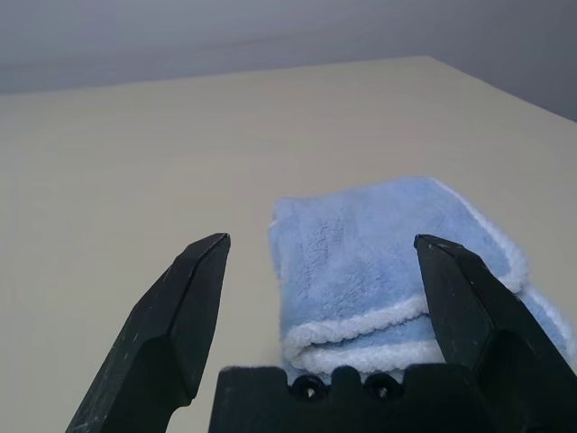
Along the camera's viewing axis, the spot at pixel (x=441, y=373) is 61 mm out.
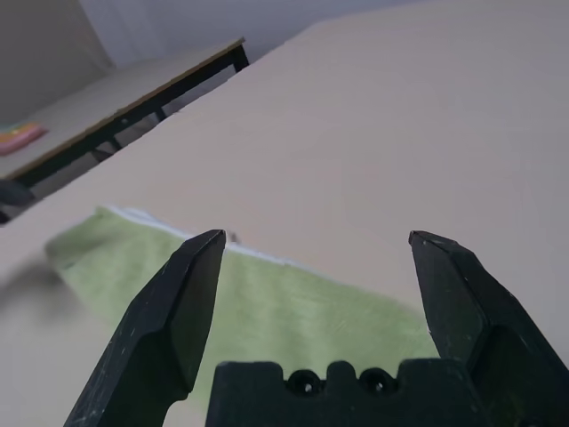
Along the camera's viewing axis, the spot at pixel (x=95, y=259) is 413 mm out.
